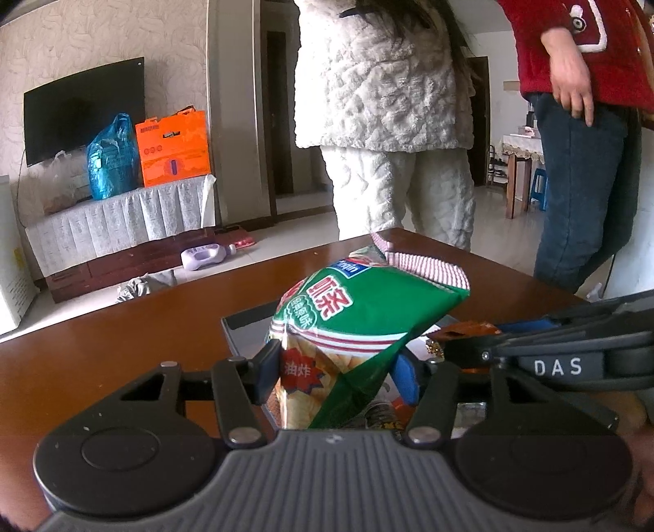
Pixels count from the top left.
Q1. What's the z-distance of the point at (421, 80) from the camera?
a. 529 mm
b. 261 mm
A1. a

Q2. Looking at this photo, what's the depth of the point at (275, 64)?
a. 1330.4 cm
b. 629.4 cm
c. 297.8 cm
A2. c

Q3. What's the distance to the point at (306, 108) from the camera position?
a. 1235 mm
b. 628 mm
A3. b

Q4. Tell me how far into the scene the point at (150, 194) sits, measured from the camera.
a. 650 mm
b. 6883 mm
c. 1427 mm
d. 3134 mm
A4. c

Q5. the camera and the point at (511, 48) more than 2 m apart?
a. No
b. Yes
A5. b

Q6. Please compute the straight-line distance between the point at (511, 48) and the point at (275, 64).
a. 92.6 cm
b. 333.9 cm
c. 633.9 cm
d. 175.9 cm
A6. b

